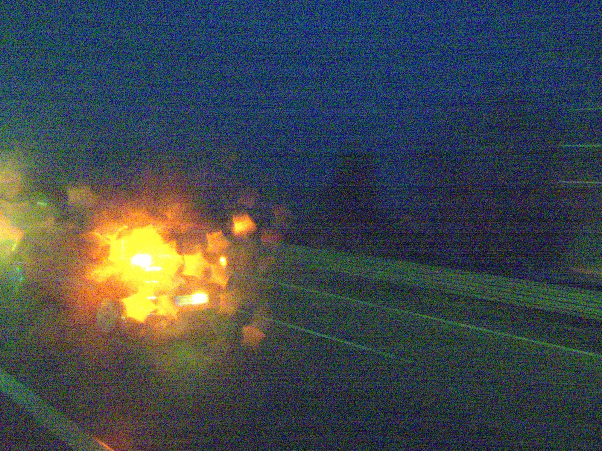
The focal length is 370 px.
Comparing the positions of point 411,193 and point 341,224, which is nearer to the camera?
point 411,193

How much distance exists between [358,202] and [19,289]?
22985 millimetres

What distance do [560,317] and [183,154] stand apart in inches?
1200

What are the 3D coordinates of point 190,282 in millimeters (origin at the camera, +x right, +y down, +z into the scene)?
(-1087, 544, 3717)

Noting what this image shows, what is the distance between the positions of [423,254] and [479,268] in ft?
5.78

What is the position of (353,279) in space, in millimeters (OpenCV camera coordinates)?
(1933, 1929, 13550)

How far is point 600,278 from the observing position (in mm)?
10824

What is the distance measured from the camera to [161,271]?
396 centimetres

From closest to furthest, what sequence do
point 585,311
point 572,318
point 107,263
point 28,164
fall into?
point 107,263 < point 585,311 < point 572,318 < point 28,164

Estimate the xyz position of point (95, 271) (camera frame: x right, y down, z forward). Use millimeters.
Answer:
(-2477, 532, 4596)

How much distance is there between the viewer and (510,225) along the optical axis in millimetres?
25251

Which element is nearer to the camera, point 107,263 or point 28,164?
point 107,263

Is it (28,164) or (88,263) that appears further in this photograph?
(28,164)

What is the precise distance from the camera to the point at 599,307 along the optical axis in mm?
9288

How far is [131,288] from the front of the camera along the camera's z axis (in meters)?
4.12

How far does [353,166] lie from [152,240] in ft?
79.5

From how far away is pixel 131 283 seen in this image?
4148mm

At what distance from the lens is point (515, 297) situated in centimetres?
1040

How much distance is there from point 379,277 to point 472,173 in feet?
41.9

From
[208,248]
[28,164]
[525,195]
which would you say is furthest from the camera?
[525,195]

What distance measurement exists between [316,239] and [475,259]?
23631 mm

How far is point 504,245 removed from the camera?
25.4m

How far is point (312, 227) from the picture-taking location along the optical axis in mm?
27850
